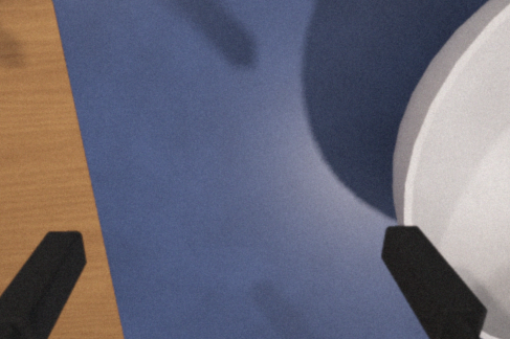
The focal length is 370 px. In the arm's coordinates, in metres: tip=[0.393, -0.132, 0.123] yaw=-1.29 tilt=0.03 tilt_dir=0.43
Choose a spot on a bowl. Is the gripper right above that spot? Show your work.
Bowl: pixel (501, 159)
Spot straight below the gripper: (231, 141)
Gap right in the image ≈ 0.151 m
Gap up in the image ≈ -0.010 m
Image right, in the arm's axes = (cos(yaw), sin(yaw)) = (cos(-1.29), sin(-1.29)) = (0.277, -0.961)
Image up, in the arm's axes = (-sin(yaw), cos(yaw)) = (0.961, 0.277)
Move = gap right × image right + gap up × image up = 0.151 × (0.277, -0.961) + (-0.010) × (0.961, 0.277) = (0.032, -0.148) m
New position = tip + move = (0.393, -0.132) + (0.032, -0.148) = (0.425, -0.280) m
Distance to move = √(0.032² + (-0.148)²) = 0.151 m
Lined up (within 0.02 m)? 0.151 ≥ 0.02, so no
